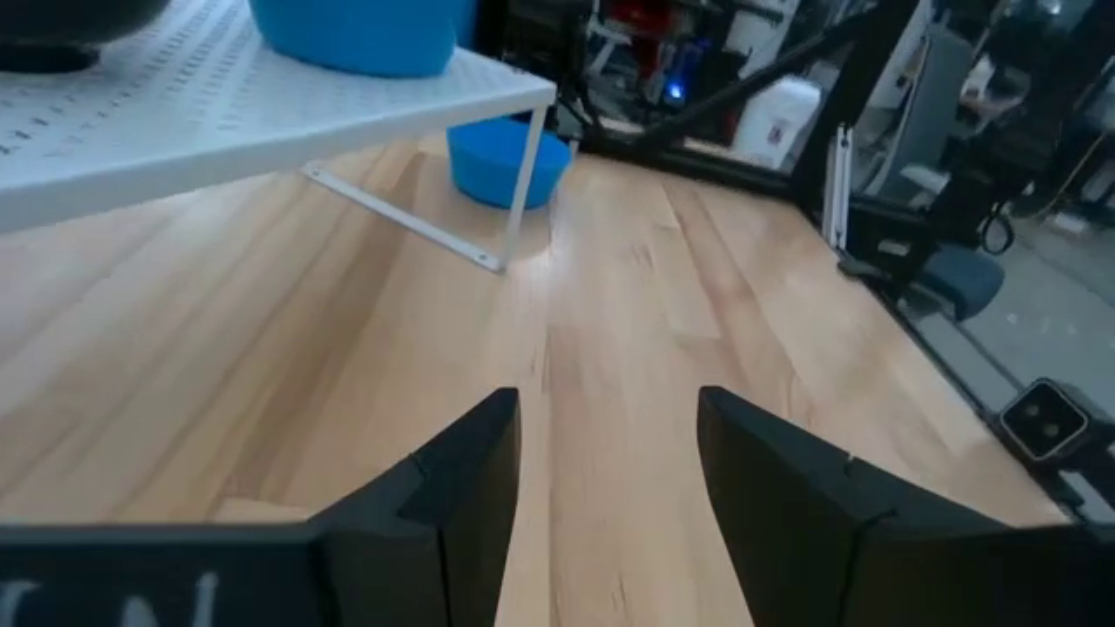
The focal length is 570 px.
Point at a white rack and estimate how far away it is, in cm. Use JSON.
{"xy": [199, 112], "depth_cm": 19.3}
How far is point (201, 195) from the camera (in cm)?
39.9
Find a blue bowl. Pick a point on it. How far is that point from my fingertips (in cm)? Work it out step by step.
Where the fingertips would meet: at (614, 417), depth ≈ 11.0 cm
Blue bowl: at (380, 37), depth ≈ 27.1 cm
Forward = object depth - fingertip depth = 27.1 - 11.0 = 16.1 cm
Right of the fingertips ≈ -9.8 cm
Down from the fingertips ≈ -15.5 cm
Distance = √(forward² + right² + down²) = √(16.1² + (-9.8)² + (-15.5)²) = 24.4 cm
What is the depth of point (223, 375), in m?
0.275
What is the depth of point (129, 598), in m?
0.036
